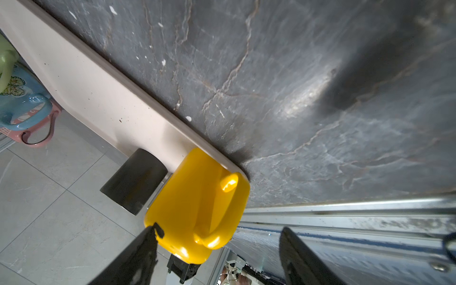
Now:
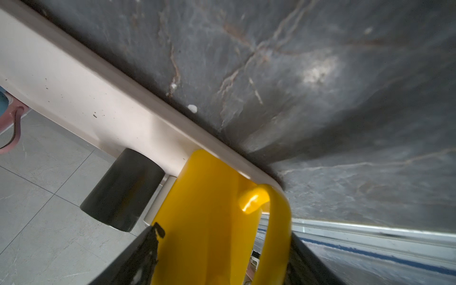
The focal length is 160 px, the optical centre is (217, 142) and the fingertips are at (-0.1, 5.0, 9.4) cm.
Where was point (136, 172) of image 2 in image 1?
[144, 167]
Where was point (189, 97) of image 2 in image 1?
[186, 111]
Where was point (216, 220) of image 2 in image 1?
[206, 191]
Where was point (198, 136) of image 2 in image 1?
[194, 137]
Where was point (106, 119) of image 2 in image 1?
[129, 123]
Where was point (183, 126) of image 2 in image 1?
[184, 130]
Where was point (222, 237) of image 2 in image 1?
[208, 202]
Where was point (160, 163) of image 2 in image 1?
[164, 161]
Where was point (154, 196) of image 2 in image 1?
[156, 191]
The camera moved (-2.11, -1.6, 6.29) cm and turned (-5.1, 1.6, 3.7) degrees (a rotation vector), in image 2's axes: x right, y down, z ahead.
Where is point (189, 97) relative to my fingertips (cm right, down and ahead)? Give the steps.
Match in image 1: (186, 111)
Lens distortion: small, but non-square pixels can throw off triangulation
Estimated depth ≈ 9.6 cm
Right of the camera = (x - centre x) · depth / focal length = (189 - 217) · 9.6 / 160 = -1.7 cm
Down from the camera = (y - centre y) · depth / focal length = (97 - 142) · 9.6 / 160 = -2.7 cm
From the fingertips = (right, down, depth) - fingertips = (-1.7, -2.7, 9.6) - (-0.1, 5.0, 9.4) = (-1.6, -7.7, 0.2) cm
Would the fingertips close on that exact spot? no
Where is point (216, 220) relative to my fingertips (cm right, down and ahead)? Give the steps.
Match in image 1: (206, 191)
Lens distortion: small
Without the rotation = (206, 191) rotated by (5.1, -1.6, -3.7) degrees = (204, 177)
Disparity in y = 177 - 220 = -43 px
Pixels from centre = 177 - 142 = 35 px
Depth = (focal length · move down - pixels from centre · move ahead) / disparity = (160 · (-1.6) - 35 · 6.29) / (-43) = (-256 - 220.15) / (-43) = -476.15 / (-43) = 11.1 cm
Right of the camera ≈ -0.1 cm
Down from the camera ≈ 5.1 cm
From the fingertips = (right, down, depth) - fingertips = (-0.1, 5.1, 11.1) - (-0.1, 5.0, 9.4) = (0.0, 0.1, 1.7) cm
Would the fingertips close on that exact spot? maybe
